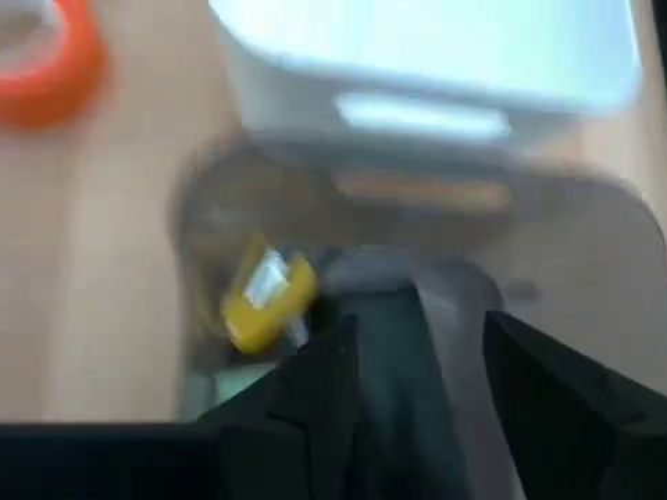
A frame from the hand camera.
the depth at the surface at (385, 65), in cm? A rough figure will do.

Around 12 cm.

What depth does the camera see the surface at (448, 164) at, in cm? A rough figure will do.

It's roughly 14 cm from the lens.

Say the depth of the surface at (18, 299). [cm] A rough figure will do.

17 cm from the camera.

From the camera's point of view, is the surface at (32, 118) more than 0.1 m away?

yep

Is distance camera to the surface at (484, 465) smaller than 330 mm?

yep

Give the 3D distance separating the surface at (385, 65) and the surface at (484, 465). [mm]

Best guess: 160 mm.

